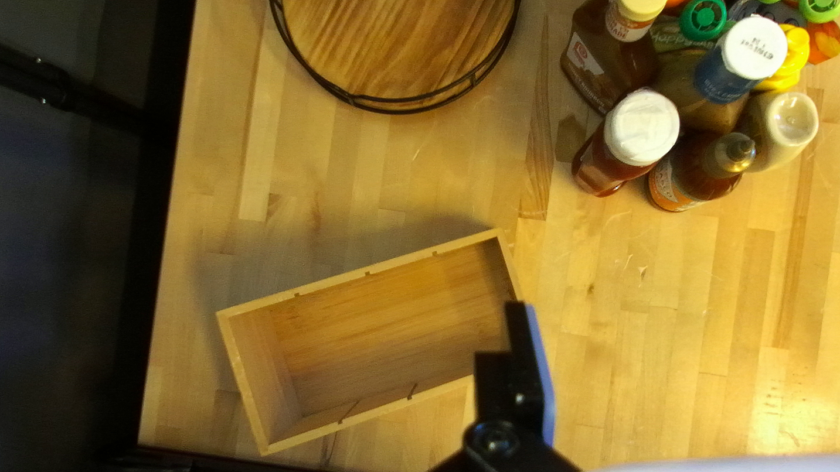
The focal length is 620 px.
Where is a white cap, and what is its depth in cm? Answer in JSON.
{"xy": [642, 119], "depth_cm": 46.5}
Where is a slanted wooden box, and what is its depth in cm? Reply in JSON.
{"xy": [349, 345], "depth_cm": 61.4}
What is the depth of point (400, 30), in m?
0.597
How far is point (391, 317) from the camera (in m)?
0.613
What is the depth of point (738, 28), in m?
0.404
